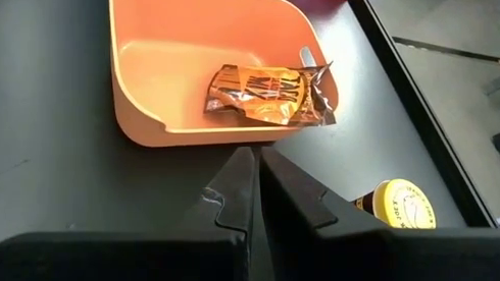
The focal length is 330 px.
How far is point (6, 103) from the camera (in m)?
0.259
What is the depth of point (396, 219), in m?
0.224
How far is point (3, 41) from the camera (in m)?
0.284
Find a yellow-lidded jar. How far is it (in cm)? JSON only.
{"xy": [399, 205], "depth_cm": 23.1}
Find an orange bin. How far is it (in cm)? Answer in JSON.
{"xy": [190, 26], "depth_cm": 34.3}
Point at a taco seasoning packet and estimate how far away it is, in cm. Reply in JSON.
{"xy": [275, 95], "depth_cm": 31.2}
